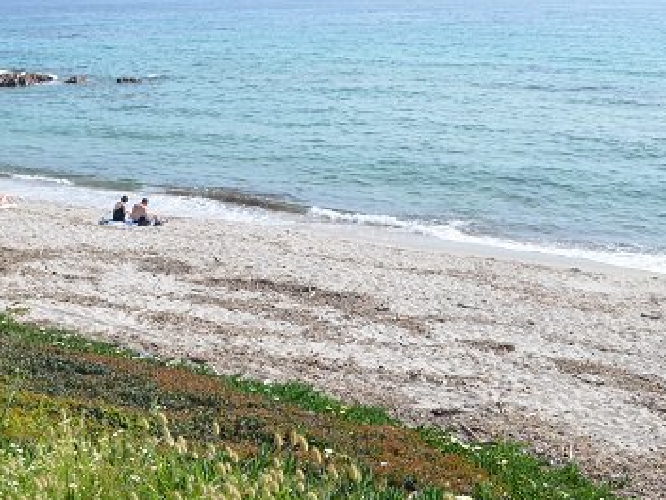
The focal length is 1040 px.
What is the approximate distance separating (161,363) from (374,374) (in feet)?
11.9

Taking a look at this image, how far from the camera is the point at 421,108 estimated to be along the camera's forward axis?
61.7m

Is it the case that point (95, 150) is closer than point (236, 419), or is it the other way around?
point (236, 419)

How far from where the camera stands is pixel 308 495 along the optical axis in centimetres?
627

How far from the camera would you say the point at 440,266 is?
25.6 meters

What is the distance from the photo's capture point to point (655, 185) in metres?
38.6

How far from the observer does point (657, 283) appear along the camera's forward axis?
2506 cm

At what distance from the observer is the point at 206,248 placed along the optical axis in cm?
2650

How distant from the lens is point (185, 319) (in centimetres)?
2000

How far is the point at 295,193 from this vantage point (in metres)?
37.9

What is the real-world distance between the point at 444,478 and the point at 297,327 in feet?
31.6

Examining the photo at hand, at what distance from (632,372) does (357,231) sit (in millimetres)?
14584

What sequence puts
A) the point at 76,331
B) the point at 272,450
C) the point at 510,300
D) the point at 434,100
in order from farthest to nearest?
the point at 434,100 → the point at 510,300 → the point at 76,331 → the point at 272,450

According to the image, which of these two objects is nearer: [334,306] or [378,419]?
[378,419]

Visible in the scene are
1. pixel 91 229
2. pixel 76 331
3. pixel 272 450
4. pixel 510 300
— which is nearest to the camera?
pixel 272 450

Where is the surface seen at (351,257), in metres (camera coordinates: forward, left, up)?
(26.14, -0.47, -0.19)

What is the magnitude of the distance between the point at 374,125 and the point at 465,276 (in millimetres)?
30806

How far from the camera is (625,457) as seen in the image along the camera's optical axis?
14180 millimetres

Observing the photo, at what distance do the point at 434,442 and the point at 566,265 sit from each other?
1574 centimetres

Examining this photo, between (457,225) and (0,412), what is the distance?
968 inches

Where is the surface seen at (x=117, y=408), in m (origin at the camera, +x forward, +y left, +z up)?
(11.23, 2.36, -1.74)

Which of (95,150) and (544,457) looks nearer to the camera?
(544,457)

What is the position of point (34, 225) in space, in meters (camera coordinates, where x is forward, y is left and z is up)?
(28.66, 8.37, 0.69)
